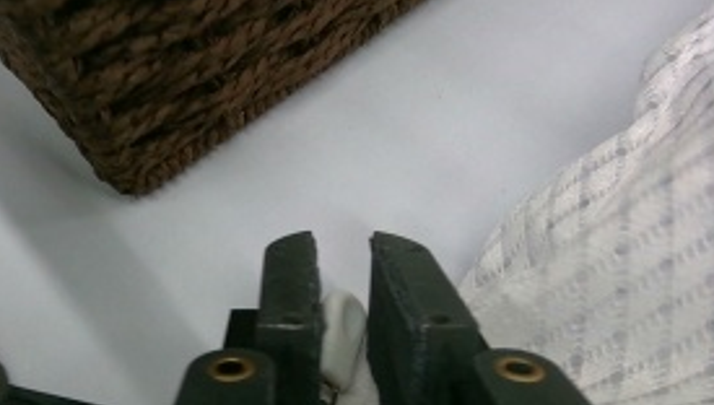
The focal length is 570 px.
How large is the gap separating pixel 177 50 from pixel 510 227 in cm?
8.5

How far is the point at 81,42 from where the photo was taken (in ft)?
0.337

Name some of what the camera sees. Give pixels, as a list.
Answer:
- mesh [681, 255]

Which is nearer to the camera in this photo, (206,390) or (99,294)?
(206,390)

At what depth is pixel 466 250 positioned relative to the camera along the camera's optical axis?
0.441 ft

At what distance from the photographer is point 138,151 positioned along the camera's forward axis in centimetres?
12.9

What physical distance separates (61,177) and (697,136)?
0.535 ft

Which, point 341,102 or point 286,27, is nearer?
point 286,27

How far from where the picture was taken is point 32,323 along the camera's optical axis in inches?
4.92

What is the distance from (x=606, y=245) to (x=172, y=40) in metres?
0.105

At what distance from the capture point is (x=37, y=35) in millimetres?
96

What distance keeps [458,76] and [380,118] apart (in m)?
0.025

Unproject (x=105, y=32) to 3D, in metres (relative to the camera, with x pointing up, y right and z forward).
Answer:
(0.033, -0.048, 0.105)

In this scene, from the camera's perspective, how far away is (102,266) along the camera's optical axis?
0.436 ft

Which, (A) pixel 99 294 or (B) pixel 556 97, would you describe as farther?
(B) pixel 556 97

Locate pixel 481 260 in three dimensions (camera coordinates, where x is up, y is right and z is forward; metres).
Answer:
(-0.014, 0.028, 0.133)

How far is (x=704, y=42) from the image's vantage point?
16.4cm

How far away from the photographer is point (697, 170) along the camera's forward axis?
0.143 meters
